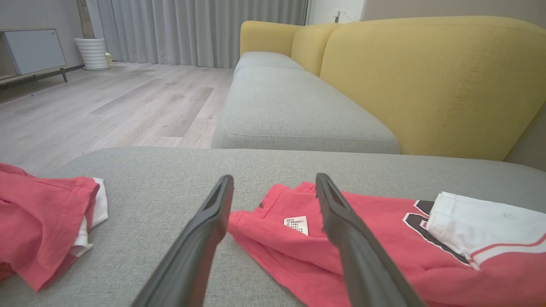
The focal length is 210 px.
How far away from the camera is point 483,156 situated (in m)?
0.59

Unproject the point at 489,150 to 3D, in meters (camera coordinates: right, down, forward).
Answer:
(0.636, -0.036, 0.583)

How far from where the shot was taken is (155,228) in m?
0.22

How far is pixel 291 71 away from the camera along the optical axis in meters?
1.33

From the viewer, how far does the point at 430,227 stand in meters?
0.22

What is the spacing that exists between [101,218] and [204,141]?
1.02 m

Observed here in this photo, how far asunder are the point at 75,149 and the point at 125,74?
6.595ft

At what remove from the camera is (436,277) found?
0.498 ft

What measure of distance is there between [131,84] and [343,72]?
2.17 metres

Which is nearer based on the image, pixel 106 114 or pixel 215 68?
pixel 106 114

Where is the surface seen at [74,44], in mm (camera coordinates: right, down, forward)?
(-2506, -1505, 2482)

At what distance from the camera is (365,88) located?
2.937 feet

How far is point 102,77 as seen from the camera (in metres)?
2.31

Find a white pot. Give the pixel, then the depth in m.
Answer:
(92, 53), 2.528 m

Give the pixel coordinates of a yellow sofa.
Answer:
(427, 76)

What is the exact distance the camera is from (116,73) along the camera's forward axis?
2529 millimetres

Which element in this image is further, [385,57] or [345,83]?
[345,83]

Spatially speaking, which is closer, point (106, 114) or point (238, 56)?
point (106, 114)

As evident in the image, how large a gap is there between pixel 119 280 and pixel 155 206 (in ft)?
0.30
